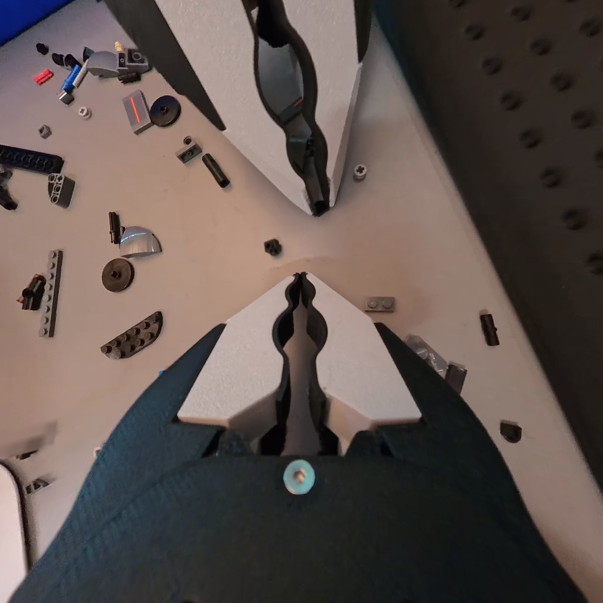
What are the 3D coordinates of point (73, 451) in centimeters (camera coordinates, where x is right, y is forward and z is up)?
(-15.1, 16.8, -9.9)

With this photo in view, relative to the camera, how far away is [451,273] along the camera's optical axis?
0.140 m

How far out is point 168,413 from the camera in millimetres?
64

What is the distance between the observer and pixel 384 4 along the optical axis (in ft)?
0.506

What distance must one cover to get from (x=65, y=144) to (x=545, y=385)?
359mm

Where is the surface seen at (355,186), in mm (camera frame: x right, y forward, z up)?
(33, 155, 70)

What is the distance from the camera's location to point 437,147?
0.149 metres

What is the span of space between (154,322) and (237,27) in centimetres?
15.2

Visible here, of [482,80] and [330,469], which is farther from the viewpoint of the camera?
[482,80]

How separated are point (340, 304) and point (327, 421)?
0.157ft

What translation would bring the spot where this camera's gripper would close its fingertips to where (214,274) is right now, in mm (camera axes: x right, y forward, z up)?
(-57, 14, 2)

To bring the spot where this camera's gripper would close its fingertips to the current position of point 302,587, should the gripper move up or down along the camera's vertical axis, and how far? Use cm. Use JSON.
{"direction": "down", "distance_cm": 5.8}

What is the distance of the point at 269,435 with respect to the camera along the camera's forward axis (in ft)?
0.480

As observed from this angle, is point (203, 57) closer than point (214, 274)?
Yes

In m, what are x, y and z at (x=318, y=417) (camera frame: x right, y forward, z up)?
(0.005, 0.076, -0.035)

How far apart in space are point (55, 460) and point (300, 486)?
21.3 centimetres

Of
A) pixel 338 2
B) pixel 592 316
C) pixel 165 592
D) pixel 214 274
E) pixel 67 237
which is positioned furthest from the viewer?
pixel 67 237

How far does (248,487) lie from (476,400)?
0.130 m

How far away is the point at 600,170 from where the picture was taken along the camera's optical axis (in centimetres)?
11.4

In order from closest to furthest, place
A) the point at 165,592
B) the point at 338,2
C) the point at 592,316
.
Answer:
the point at 165,592, the point at 338,2, the point at 592,316

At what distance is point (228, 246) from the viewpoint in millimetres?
166

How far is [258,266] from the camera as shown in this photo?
0.161 metres

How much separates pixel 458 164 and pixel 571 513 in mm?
178

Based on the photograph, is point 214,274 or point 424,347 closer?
point 424,347

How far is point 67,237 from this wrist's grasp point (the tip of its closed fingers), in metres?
0.183

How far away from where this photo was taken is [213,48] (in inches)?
3.48

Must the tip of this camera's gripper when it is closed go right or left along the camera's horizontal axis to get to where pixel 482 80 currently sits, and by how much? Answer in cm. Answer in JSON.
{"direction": "right", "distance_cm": 9.1}
